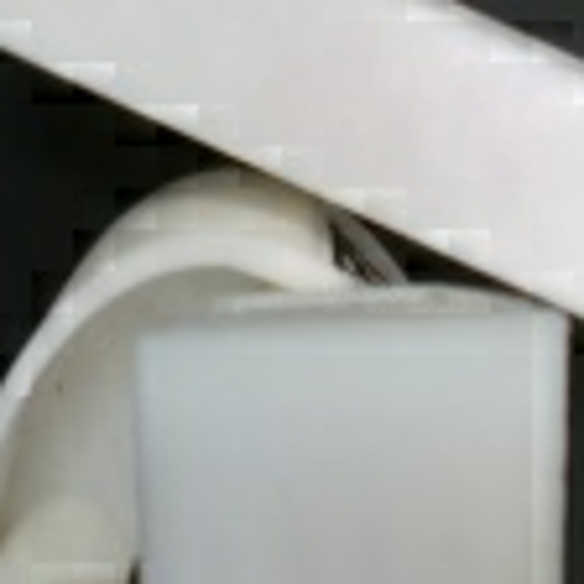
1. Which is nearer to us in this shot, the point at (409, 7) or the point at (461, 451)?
The point at (461, 451).
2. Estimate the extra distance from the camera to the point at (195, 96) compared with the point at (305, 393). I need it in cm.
4.9 centimeters.
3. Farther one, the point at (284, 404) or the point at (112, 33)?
The point at (112, 33).
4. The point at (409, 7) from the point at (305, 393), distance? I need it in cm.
5.8 centimeters.
